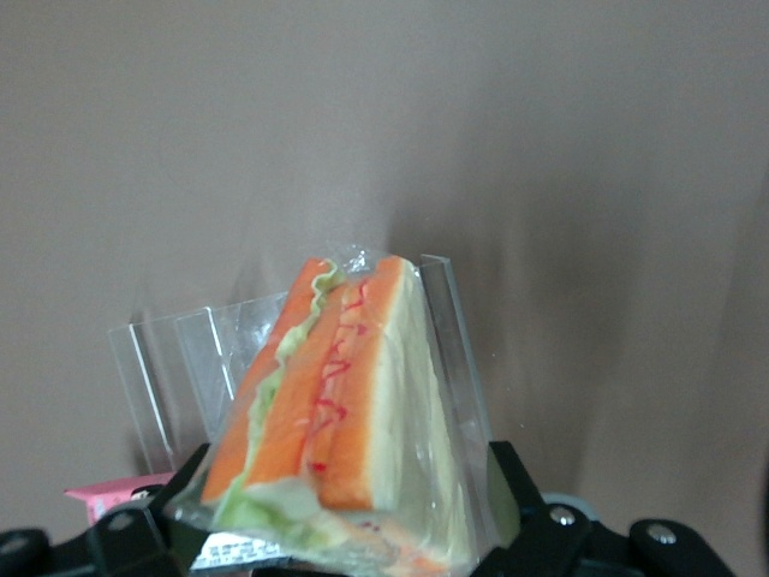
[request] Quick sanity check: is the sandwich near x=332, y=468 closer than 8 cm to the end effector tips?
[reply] Yes
